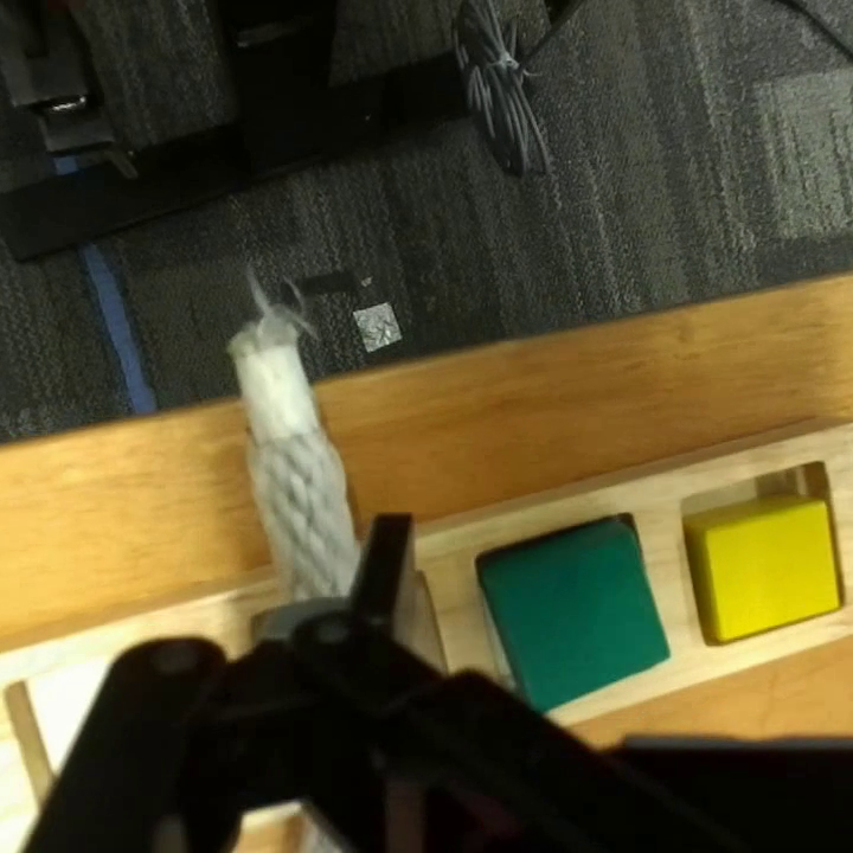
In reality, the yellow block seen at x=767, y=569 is 4 centimeters wide.
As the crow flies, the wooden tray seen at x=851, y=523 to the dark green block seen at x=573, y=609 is 8 centimeters.
